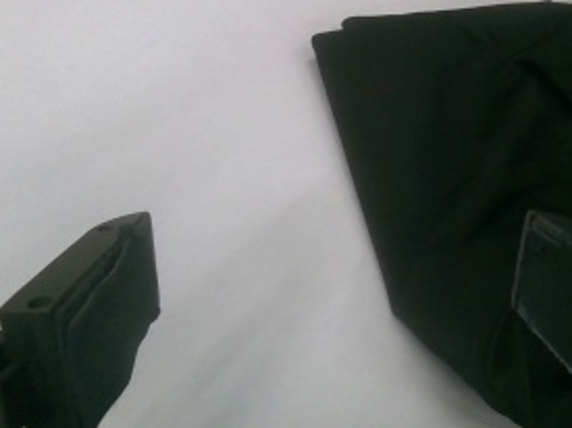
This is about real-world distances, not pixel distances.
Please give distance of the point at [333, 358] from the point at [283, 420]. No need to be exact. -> 1 inch
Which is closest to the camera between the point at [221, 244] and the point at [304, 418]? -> the point at [304, 418]
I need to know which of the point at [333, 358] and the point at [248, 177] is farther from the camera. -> the point at [248, 177]
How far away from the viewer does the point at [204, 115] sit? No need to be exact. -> 9 inches
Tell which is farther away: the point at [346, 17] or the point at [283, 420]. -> the point at [346, 17]
